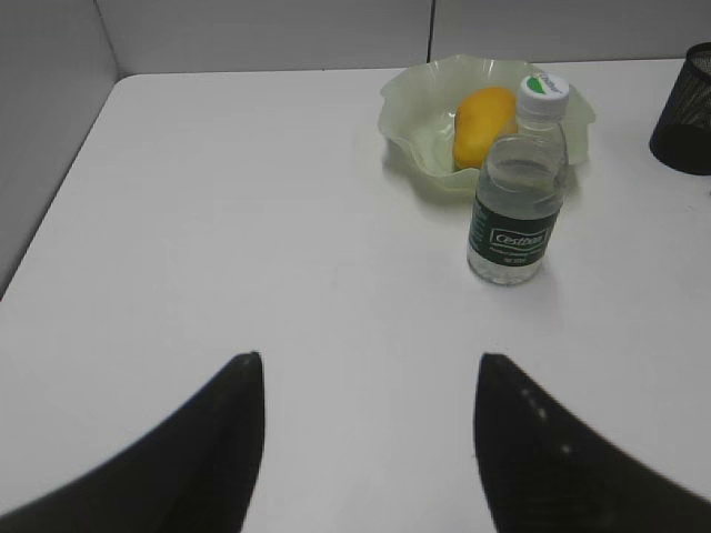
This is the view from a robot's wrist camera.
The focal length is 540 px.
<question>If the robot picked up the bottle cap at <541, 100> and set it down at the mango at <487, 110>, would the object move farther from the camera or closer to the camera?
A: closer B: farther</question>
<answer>B</answer>
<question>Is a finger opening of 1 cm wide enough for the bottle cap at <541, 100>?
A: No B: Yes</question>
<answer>A</answer>
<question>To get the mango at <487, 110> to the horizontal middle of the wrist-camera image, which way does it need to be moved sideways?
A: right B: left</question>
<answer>B</answer>
